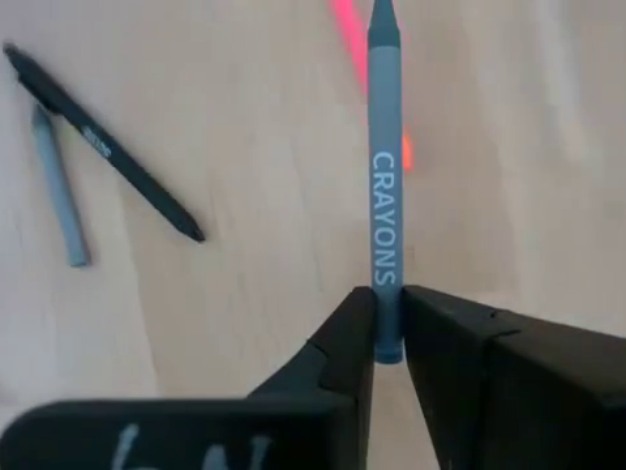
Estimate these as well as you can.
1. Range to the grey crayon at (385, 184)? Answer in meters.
0.099 meters
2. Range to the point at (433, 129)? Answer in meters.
0.202 meters
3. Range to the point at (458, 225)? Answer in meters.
0.199 meters
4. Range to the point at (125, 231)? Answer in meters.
0.228 meters
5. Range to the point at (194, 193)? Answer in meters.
0.222 meters
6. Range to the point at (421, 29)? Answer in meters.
0.203 meters
